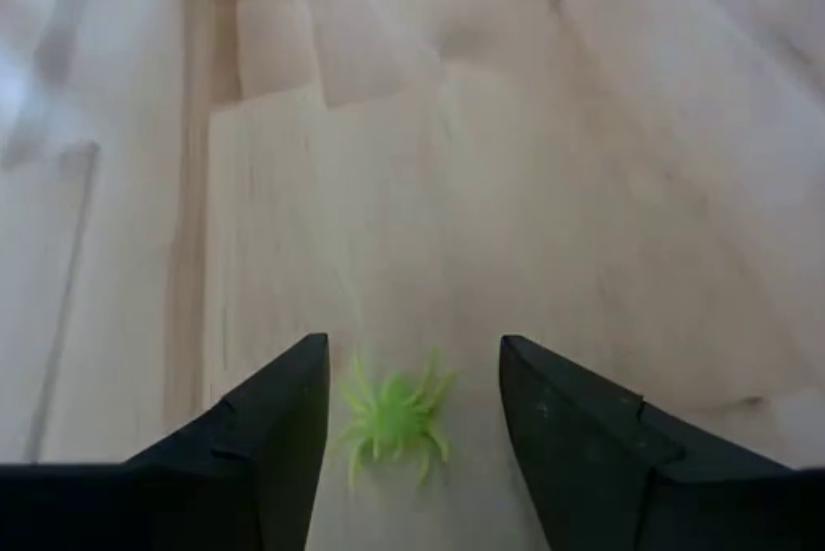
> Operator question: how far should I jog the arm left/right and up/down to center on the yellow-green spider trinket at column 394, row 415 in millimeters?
left: 5, then down: 15
